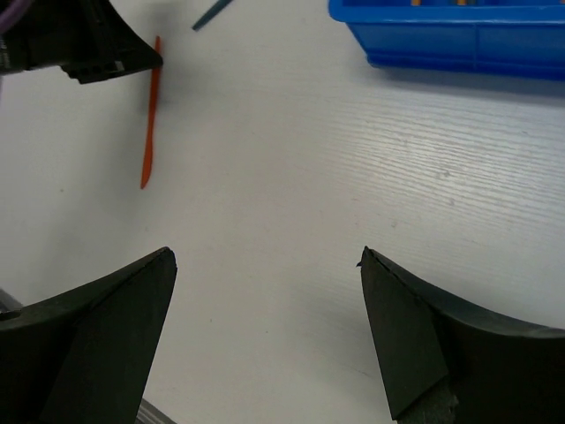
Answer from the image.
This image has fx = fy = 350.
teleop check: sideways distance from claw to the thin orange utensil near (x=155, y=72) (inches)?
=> Left: 6.1 inches
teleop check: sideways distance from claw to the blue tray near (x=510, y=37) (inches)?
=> Right: 5.6 inches
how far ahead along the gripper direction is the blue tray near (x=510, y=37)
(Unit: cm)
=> About 13.2 centimetres
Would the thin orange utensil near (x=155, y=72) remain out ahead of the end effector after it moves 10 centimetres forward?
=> Yes
